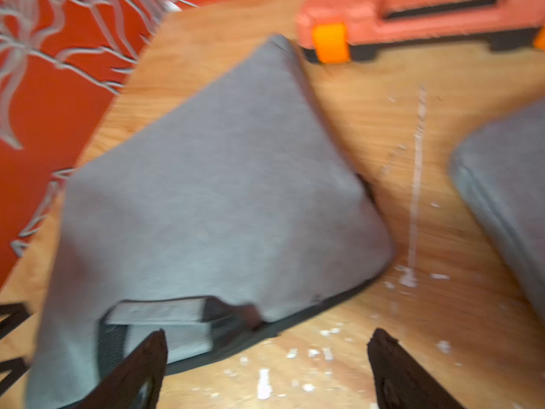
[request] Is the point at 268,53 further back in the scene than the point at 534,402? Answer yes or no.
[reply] Yes.
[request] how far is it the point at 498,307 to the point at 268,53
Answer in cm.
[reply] About 32.1 cm.
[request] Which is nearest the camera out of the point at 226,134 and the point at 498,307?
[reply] The point at 498,307.
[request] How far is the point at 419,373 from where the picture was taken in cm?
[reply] About 7.2 cm.
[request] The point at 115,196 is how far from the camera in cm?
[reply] About 33.5 cm.
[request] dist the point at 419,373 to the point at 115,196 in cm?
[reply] About 37.3 cm.
